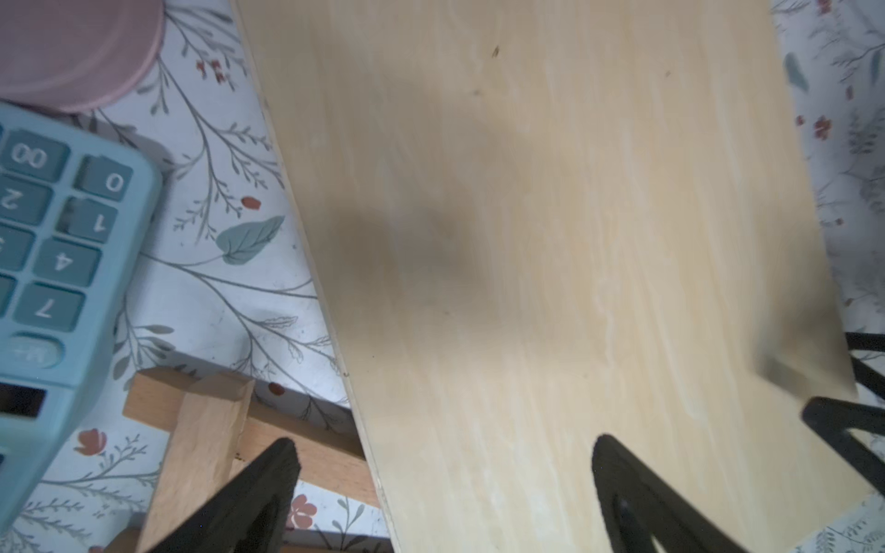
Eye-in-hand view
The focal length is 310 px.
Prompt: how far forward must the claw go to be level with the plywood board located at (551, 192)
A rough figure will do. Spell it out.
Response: Ninety-three millimetres.

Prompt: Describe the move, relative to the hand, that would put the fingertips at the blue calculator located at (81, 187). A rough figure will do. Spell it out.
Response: One hundred forty-four millimetres to the left, then sixty-two millimetres up, then sixty-four millimetres forward.

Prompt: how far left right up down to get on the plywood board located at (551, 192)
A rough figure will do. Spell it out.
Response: Fifty-four millimetres to the right, then fifty-three millimetres up.

